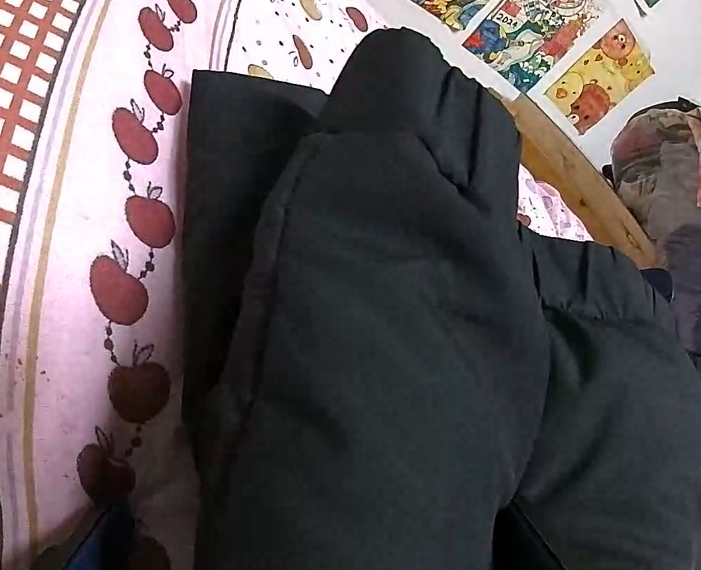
Q1. Please identify which of the spot at (425, 393) and the spot at (455, 143) is nearest the camera.
A1. the spot at (425, 393)

Q2. Please report the distance between the lens and the spot at (190, 136). Give it in mm. Roughly is fine.
A2. 127 mm

Q3. Where along the depth axis is the spot at (252, 416), counting from the camera? Give it in mm. Roughly is fine.
A3. 75 mm

Q4. please estimate depth for the spot at (253, 568)
Give it in mm. Roughly is fine.
A4. 59 mm

Q5. How far back from the lens is the spot at (269, 261)? Give it in mm. Roughly is fine.
A5. 89 mm

Q6. In this picture, how far from the camera is the spot at (578, 166)? Give it in mm. Roughly is fine.
A6. 843 mm

Q7. From the spot at (269, 261), how far is the spot at (252, 416)? Give it in mm. Roughly is fine.
A7. 32 mm

